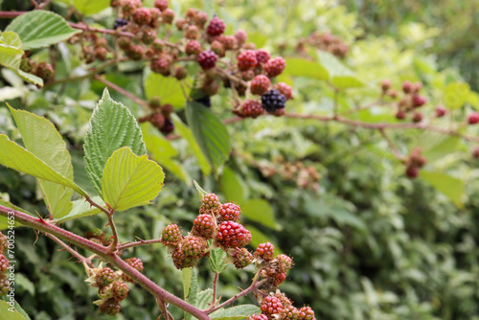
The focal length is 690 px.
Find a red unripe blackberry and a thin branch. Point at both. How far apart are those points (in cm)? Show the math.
Red unripe blackberry: pixel (233, 235), depth ≈ 34.7 cm
Thin branch: pixel (238, 296), depth ≈ 35.4 cm
Difference in the image plane ≈ 3.2 cm
Depth difference = 35.4 − 34.7 = 0.7 cm
Straight-line distance = √(difference in the image plane² + depth difference²) = √(3.2² + 0.7²) = 3.3 cm
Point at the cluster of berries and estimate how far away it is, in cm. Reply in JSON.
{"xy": [210, 230], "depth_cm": 34.8}
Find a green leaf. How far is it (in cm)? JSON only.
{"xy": [50, 155], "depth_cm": 37.2}
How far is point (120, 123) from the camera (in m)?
0.364
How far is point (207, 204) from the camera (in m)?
0.357
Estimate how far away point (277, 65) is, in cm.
47.6
